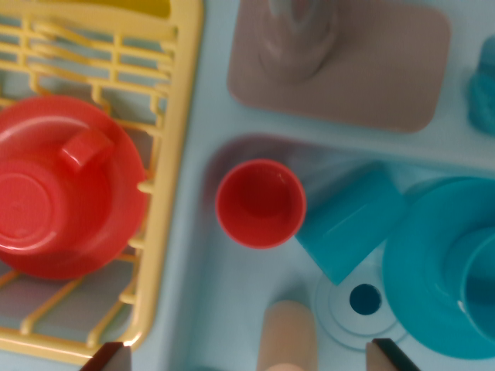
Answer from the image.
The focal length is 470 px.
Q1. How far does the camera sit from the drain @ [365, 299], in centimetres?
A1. 27.6 centimetres

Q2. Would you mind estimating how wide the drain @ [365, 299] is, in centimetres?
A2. 1.8 centimetres

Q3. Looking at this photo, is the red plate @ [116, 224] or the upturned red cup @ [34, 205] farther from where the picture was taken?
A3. The red plate

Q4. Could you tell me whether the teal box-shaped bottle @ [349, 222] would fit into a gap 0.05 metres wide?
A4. Yes

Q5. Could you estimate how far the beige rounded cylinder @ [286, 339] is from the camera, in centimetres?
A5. 22.2 centimetres

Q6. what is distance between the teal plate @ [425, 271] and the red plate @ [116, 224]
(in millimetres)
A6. 170 millimetres

